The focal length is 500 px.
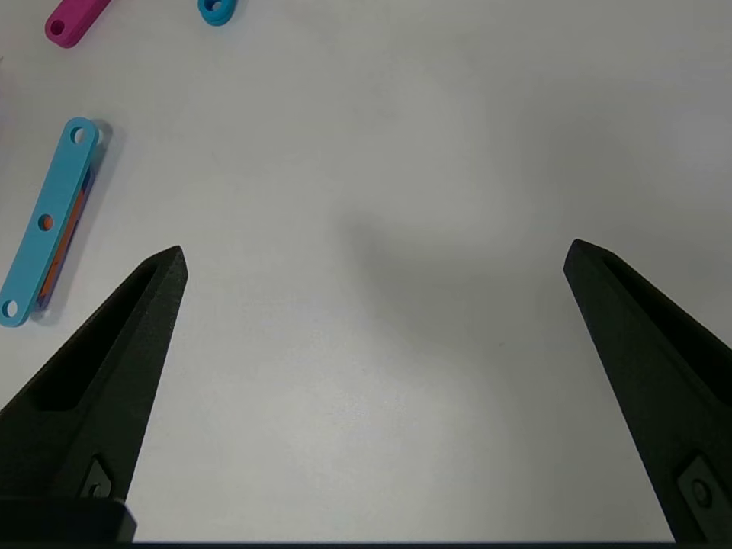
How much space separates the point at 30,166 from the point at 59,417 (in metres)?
0.262

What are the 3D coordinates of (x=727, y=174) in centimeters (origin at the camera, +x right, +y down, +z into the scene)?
(15.8, -4.4, 22.6)

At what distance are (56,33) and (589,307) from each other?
30.9 cm

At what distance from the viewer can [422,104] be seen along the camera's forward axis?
0.806 feet

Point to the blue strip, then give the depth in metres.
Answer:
(46, 222), 0.260 metres

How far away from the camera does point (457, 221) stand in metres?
0.238

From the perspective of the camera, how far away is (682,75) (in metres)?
0.232

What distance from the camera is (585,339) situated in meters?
0.226

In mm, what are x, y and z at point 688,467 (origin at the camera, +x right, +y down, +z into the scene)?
(51, 30, 80)

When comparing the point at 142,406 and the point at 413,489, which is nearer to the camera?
the point at 142,406

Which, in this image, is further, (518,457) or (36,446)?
(518,457)

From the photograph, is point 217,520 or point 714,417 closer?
point 714,417

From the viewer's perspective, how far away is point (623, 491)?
0.717 feet

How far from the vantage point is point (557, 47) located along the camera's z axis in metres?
0.240

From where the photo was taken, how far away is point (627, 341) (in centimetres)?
9.7

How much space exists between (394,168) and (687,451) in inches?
7.31

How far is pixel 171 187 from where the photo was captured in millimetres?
259

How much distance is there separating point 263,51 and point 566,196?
16.9 centimetres
